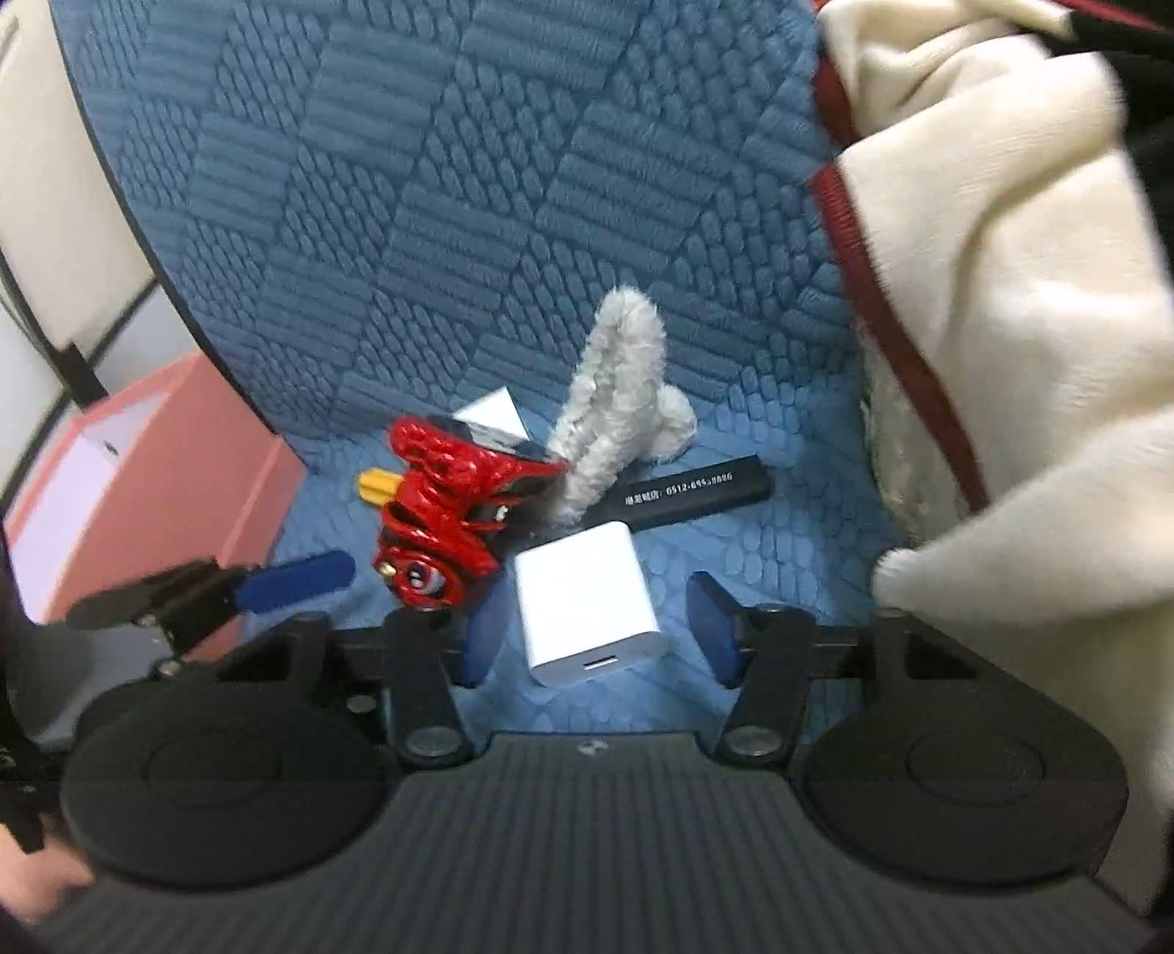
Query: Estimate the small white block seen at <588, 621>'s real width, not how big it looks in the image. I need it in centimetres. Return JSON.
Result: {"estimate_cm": 5.0}
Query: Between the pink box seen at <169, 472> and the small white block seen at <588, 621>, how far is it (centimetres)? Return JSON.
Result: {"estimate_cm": 23.9}
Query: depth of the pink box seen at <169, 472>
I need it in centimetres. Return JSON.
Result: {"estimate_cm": 23.2}
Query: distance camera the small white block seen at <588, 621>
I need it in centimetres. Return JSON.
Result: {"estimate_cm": 19.6}
